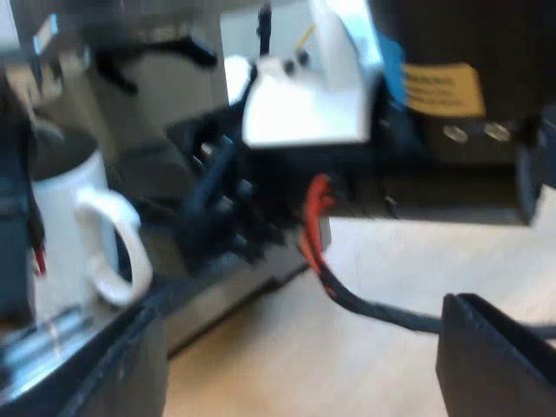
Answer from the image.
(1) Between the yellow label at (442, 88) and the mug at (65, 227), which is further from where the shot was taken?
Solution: I think the mug.
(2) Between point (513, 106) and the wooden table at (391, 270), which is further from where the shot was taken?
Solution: I think the wooden table at (391, 270).
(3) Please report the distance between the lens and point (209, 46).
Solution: Around 37.2 centimeters.
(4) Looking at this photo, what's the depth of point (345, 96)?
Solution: 18.9 centimeters, roughly.
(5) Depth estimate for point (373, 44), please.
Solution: 18.8 centimeters from the camera.
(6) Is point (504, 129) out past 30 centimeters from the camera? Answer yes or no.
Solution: No
